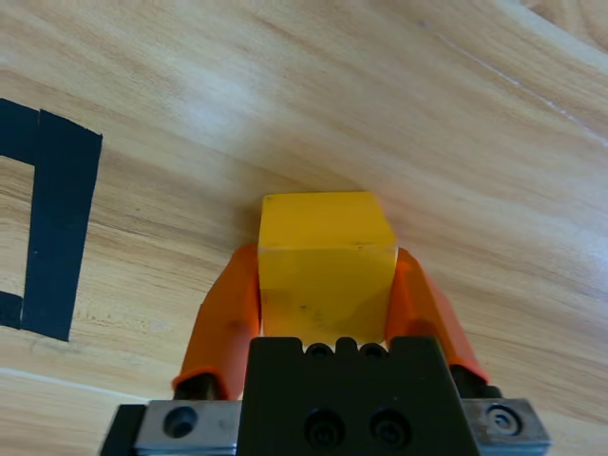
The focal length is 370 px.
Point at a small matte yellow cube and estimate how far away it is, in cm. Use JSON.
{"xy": [328, 244], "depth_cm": 11.0}
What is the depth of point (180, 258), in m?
0.150
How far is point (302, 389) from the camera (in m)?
0.070
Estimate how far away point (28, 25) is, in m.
0.108
